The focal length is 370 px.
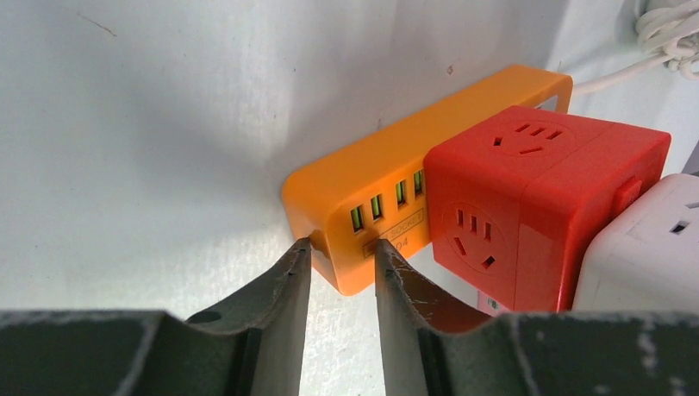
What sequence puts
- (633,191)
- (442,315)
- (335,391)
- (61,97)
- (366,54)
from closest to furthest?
(442,315)
(61,97)
(633,191)
(366,54)
(335,391)

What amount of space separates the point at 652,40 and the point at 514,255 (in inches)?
9.31

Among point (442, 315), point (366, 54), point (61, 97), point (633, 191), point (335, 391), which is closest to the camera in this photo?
point (442, 315)

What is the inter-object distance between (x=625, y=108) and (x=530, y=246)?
294 mm

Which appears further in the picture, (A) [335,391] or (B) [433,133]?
(A) [335,391]

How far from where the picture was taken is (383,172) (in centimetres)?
13.8

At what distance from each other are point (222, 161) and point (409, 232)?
0.260 ft

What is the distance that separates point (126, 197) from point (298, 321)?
67mm

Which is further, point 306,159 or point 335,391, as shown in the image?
point 335,391

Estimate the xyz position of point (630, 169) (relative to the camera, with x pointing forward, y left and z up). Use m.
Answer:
(0.115, -0.088, 0.009)

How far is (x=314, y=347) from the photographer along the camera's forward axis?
203 mm

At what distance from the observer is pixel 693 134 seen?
504mm

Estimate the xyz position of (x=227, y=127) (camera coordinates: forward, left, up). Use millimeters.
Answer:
(127, 42, 24)

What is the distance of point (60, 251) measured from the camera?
0.366 feet

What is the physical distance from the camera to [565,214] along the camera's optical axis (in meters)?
0.106

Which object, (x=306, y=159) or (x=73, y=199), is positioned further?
(x=306, y=159)

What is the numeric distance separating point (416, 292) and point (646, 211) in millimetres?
80

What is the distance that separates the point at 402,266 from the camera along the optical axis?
0.111m

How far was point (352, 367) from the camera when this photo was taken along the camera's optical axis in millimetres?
236

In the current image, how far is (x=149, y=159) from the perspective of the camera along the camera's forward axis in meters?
0.116

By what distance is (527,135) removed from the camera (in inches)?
5.48

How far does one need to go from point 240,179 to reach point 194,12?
0.185 feet

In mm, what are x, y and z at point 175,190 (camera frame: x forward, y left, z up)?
(125, 59, 3)
